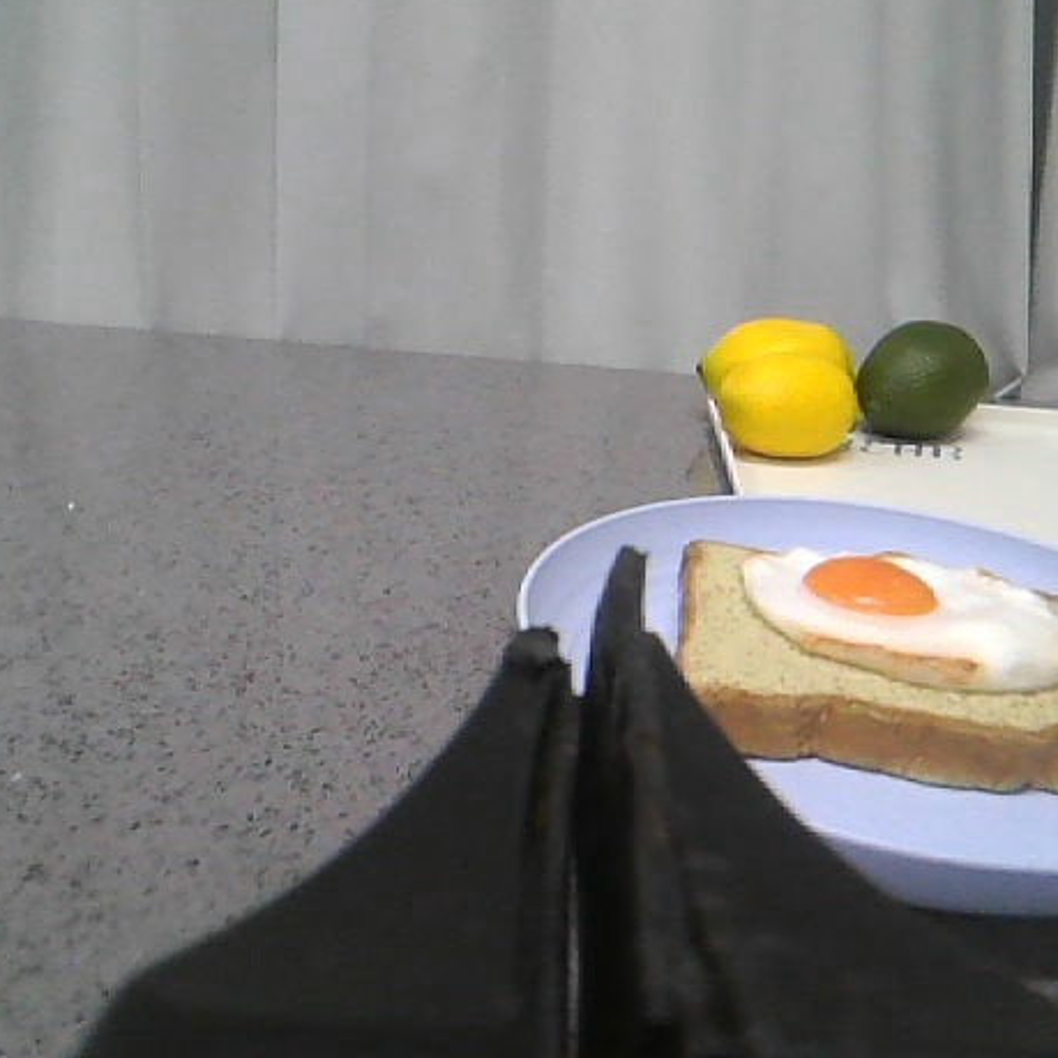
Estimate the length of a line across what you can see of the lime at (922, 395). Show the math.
True span: about 6.8 cm
Edge pixels: (922, 321), (922, 439)
Span in pixels = 439 - 321 = 118 px
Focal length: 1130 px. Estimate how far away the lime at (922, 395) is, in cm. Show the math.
Distance = focal length * true span / span in pixels = 1130 * 6.8 / 118 = 65.1 cm
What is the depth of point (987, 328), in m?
0.789
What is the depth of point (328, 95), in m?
0.736
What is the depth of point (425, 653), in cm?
36.4
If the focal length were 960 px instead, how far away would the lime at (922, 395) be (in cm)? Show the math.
Distance = focal length * true span / span in pixels = 960 * 6.8 / 118 = 55.3 cm
